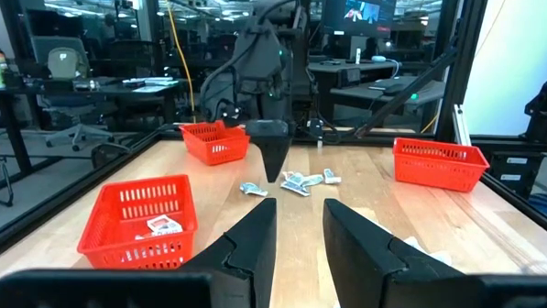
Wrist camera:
The surface at (x=459, y=46) sits 0.641 metres from the camera.
In camera coordinates, the surface at (x=113, y=36) has a depth of 3.542 metres.
In the comparison between the surface at (x=170, y=207) and the surface at (x=29, y=100), the closer to the camera is the surface at (x=170, y=207).
The distance from the surface at (x=278, y=244) to the surface at (x=459, y=46) is 0.591 metres.
The 3D distance between the surface at (x=487, y=180) and the surface at (x=113, y=36) comes to 4.049 metres.
From the viewpoint of this photo, the surface at (x=278, y=244) is 0.377 metres away.
